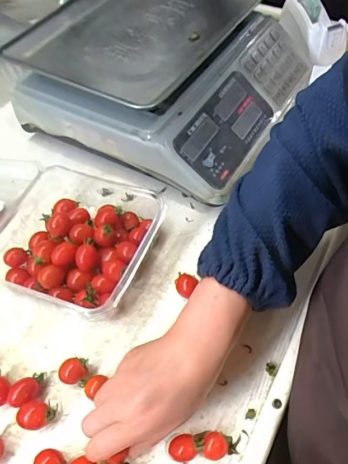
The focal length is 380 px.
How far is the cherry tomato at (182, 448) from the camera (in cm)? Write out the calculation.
Edge pixels: (184, 433), (184, 463)
Real size ≈ 2.9 cm
Size in the image = 463 − 433 = 30 px
Distance from the camera = focal length × real size / size in the image = 380 × 2.9 / 30 = 36.7 cm
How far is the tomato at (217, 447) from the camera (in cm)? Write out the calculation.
Edge pixels: (215, 431), (215, 460)
Real size ≈ 2.8 cm
Size in the image = 460 − 431 = 29 px
Distance from the camera = focal length × real size / size in the image = 380 × 2.8 / 29 = 36.7 cm
